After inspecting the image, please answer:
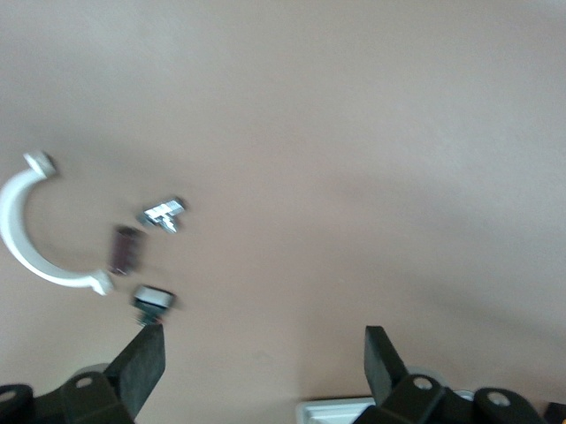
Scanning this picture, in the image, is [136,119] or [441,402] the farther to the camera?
[136,119]

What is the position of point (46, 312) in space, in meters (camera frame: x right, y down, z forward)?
(-0.353, 0.142, 0.500)

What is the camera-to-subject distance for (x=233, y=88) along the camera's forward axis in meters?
0.41

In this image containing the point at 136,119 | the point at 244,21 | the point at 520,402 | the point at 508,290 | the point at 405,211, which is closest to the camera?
the point at 520,402

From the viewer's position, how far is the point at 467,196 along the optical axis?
1.503 ft

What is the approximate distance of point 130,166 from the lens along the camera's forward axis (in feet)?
1.44

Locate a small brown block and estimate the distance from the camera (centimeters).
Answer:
(124,249), 45.1 centimeters

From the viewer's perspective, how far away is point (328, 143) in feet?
1.43

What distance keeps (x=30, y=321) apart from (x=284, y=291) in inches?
14.98

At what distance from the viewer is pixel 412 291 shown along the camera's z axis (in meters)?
0.50

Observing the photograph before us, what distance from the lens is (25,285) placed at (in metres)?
0.49

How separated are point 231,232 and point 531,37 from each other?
1.433 ft

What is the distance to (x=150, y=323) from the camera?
19.49 inches

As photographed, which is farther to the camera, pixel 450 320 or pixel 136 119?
pixel 450 320

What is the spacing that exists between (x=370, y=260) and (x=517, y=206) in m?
0.21

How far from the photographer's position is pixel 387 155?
0.44 metres

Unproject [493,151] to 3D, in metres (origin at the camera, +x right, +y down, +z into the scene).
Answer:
(0.269, -0.083, 0.440)

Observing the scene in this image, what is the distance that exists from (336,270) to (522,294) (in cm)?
28.2
